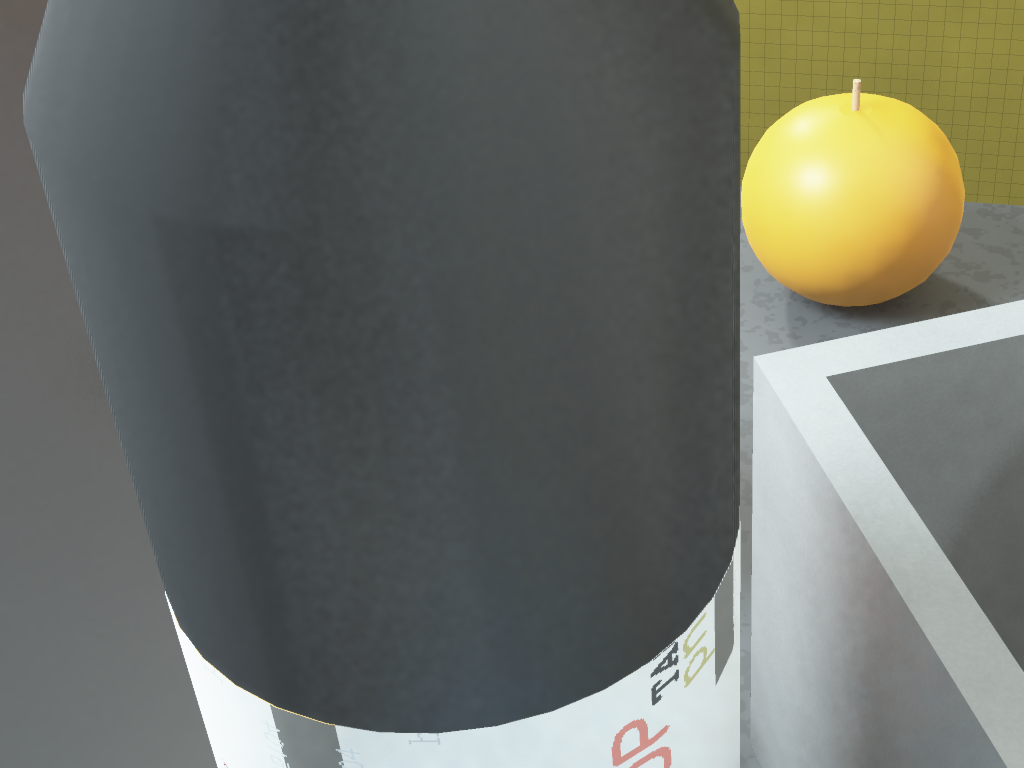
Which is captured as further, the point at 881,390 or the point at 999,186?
the point at 999,186

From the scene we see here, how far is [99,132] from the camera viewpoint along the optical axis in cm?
17.0

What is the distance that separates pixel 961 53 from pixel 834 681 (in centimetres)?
61.1

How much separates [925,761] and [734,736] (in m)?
0.041

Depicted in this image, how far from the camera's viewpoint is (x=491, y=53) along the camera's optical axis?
161mm

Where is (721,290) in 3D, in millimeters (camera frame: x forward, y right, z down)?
(196, 26, -12)

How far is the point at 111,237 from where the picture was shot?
17.4cm

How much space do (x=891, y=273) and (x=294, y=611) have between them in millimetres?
351

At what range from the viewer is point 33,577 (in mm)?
1450

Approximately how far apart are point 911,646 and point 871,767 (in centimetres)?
4.6

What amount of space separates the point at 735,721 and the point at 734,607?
27 millimetres

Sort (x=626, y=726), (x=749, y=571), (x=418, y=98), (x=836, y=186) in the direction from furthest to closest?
1. (x=836, y=186)
2. (x=749, y=571)
3. (x=626, y=726)
4. (x=418, y=98)

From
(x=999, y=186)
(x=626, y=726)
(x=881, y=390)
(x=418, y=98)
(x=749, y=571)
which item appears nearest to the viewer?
(x=418, y=98)

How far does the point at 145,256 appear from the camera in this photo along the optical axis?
0.172 meters

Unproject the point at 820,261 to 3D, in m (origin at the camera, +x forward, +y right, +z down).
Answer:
(0.509, 0.099, -0.039)

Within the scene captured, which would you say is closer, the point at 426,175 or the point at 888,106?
the point at 426,175

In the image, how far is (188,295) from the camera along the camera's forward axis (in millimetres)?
172

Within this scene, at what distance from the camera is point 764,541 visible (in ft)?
1.135

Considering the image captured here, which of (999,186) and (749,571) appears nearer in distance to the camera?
(749,571)

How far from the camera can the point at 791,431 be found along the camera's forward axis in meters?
0.310

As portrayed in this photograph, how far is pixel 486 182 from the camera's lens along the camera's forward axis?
162 mm

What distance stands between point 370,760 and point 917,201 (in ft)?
1.117

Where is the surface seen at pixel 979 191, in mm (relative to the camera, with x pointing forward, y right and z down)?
(897, 264, -109)
